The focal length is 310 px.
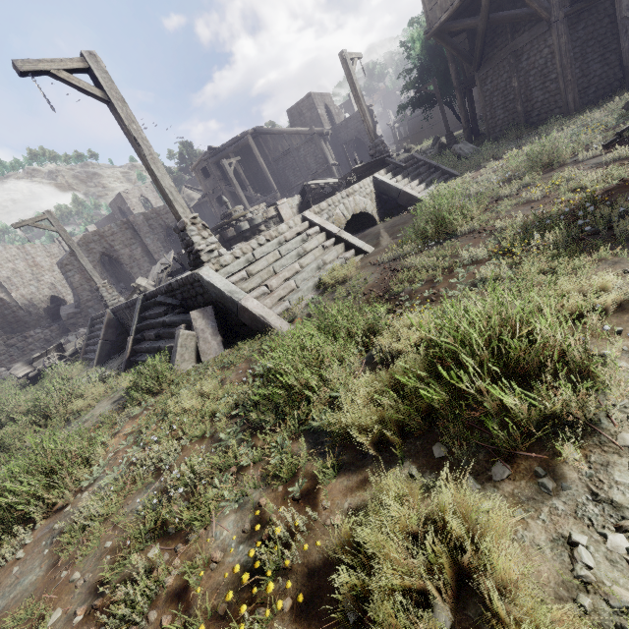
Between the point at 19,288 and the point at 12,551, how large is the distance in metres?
48.6

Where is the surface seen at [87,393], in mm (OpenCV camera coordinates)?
(-5675, 1982, 7879)

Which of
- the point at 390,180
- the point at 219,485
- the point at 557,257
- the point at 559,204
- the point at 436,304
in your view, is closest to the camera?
the point at 219,485

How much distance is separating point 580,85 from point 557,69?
1214 mm

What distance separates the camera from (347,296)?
623 centimetres

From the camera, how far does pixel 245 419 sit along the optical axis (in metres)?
3.77

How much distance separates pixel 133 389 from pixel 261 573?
545 centimetres

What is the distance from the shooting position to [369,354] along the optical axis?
402cm

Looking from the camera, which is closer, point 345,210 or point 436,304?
point 436,304

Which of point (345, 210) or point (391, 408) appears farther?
point (345, 210)

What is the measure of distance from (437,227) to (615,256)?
3574 mm

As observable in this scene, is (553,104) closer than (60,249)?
Yes

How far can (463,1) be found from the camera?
14.0m

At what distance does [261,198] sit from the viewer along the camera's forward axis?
29.7 metres

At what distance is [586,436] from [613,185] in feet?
17.1

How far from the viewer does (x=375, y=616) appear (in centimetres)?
142

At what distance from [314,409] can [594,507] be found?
7.06 feet

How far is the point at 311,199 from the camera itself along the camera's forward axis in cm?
1234

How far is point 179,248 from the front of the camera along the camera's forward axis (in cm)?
3738

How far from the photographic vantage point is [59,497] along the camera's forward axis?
396 centimetres

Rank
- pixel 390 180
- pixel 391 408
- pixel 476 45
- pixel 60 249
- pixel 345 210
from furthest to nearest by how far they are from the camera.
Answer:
1. pixel 60 249
2. pixel 476 45
3. pixel 390 180
4. pixel 345 210
5. pixel 391 408

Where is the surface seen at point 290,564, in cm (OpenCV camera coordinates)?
(-15, 155, 195)

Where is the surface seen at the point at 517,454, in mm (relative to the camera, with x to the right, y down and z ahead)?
(1233, 851, 1910)
